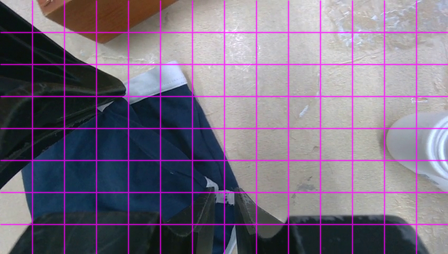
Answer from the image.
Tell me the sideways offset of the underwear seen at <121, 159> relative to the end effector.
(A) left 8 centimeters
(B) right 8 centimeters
A
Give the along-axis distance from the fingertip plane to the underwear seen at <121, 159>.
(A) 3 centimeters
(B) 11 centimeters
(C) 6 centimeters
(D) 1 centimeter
A
